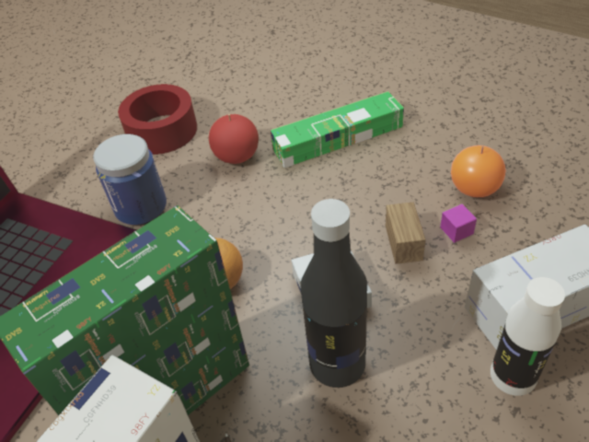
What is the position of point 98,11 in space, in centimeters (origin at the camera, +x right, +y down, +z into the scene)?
(-38.8, -41.5, 120.5)

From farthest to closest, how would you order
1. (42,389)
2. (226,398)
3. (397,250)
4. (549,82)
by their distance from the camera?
(549,82) > (397,250) > (226,398) > (42,389)

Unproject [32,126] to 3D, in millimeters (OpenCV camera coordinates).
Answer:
(-416, -150, 965)

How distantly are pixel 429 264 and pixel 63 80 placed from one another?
710mm

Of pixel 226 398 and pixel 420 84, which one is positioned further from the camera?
pixel 420 84

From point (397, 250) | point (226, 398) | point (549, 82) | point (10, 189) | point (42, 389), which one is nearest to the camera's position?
point (42, 389)

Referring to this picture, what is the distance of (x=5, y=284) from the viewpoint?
2.406 ft

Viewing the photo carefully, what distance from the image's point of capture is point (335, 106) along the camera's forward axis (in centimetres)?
94.1

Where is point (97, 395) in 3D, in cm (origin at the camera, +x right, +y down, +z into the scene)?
(-14.1, 12.5, 43.4)

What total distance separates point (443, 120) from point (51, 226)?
0.570 metres

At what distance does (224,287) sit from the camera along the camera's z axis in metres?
0.539

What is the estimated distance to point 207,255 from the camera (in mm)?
498

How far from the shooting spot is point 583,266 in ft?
2.028

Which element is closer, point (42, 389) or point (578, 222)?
point (42, 389)

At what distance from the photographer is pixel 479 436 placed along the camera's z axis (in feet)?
1.898

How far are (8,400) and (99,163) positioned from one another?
28.2 centimetres

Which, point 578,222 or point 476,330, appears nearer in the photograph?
point 476,330

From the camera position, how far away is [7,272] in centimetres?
74.6

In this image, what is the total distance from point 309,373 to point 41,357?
0.289 metres

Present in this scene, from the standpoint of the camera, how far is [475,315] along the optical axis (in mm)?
657

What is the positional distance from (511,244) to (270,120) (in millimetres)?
402

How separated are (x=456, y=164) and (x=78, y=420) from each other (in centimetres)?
53.7

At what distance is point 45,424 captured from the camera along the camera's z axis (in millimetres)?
620
